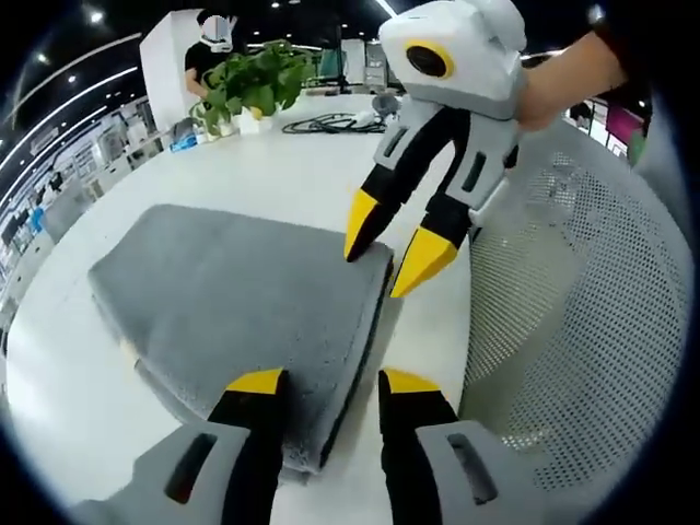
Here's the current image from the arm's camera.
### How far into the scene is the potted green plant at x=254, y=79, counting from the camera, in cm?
About 43.6 cm

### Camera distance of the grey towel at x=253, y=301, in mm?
About 157 mm

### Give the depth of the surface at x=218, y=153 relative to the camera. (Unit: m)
About 0.492 m

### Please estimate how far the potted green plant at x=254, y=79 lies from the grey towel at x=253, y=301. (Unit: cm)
About 62.1 cm

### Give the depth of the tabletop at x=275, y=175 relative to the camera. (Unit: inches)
About 13.4 in

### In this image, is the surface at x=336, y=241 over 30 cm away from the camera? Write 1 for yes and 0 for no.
0

